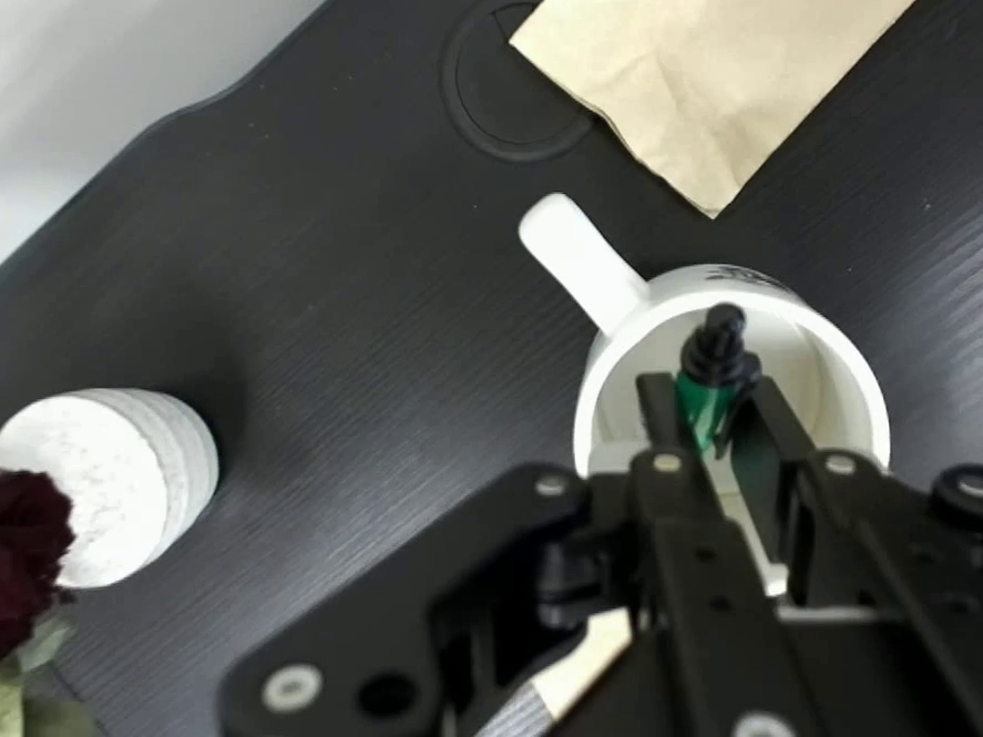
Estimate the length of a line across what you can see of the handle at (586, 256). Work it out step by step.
True size ≈ 1.9 cm
Edges: (558, 282), (605, 240)
Size in pixels = √((605 - 558)² + (282 - 240)²) = 63 px
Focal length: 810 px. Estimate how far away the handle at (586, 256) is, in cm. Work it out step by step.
Depth = focal length · true size / size in pixels = 810 · 1.9 / 63 = 24.4 cm
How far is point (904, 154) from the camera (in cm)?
31.2
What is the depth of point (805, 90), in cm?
30.8
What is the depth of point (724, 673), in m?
0.08
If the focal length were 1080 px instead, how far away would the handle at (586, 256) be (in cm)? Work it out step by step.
Depth = focal length · true size / size in pixels = 1080 · 1.9 / 63 = 32.6 cm
